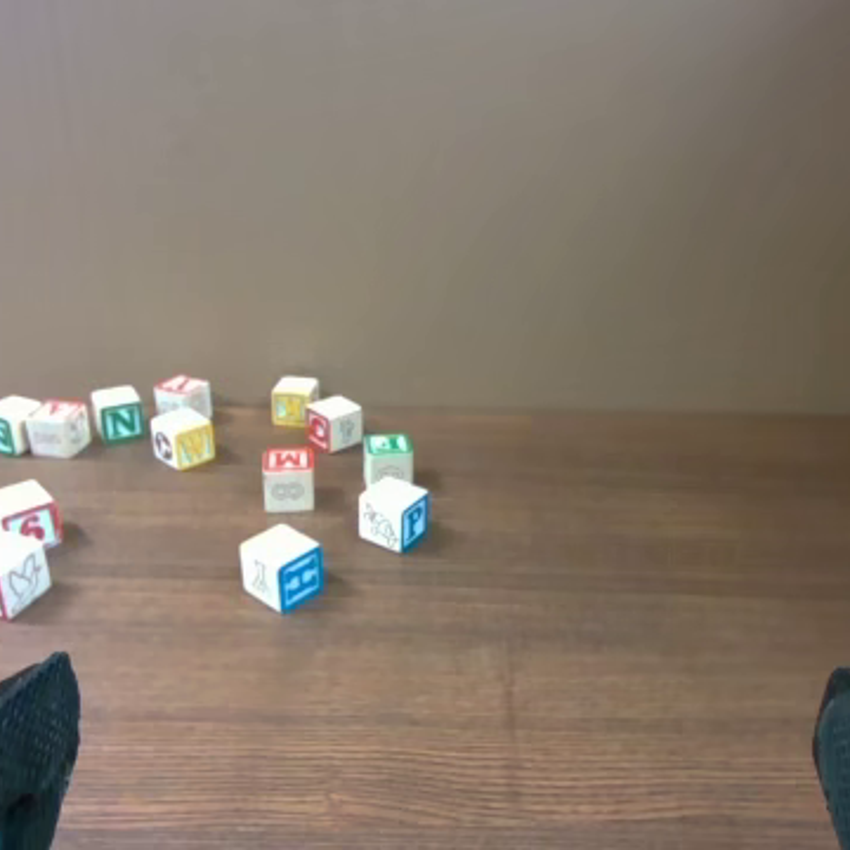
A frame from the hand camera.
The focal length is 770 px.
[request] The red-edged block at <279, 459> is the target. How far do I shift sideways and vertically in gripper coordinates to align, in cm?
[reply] 10.9 centimeters to the left, then 15.0 centimeters down.
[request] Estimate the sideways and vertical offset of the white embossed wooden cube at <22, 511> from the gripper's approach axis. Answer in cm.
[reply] 23.7 centimeters to the left, then 14.8 centimeters down.
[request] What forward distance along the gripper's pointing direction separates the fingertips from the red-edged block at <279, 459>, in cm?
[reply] 35.8 centimeters.
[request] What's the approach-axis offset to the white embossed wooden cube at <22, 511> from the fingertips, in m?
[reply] 0.289 meters.
